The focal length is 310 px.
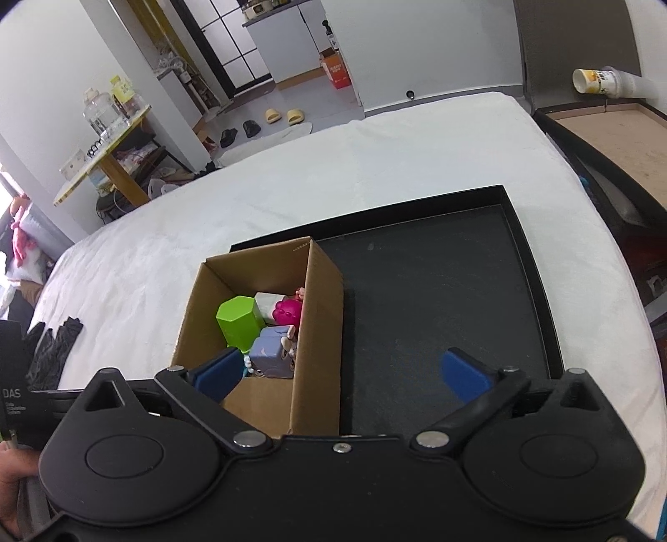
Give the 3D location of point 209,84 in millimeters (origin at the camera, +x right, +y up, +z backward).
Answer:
(-1425, 2070, -2671)

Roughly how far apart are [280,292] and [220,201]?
1.259 feet

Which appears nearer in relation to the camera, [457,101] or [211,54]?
[457,101]

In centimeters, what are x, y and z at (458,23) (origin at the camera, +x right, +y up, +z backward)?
(57.0, 122.9, -104.8)

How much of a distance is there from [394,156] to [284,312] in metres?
0.35

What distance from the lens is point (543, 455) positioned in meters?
0.04

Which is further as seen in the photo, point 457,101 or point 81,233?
point 81,233

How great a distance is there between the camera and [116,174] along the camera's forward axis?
96.6 centimetres

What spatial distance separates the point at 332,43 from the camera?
147.5cm

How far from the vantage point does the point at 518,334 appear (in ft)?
0.93

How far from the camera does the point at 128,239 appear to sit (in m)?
0.76

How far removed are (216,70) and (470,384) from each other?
3.64 meters

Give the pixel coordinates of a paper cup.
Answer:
(600, 81)

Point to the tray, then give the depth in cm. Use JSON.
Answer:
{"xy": [438, 300], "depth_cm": 33.7}

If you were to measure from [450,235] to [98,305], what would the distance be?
0.84m

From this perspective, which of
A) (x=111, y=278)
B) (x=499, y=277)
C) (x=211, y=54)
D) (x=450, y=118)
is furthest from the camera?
(x=211, y=54)

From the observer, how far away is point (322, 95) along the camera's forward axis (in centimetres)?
201.2

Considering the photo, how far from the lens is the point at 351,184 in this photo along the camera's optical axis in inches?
20.42

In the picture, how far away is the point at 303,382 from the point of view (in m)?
0.24
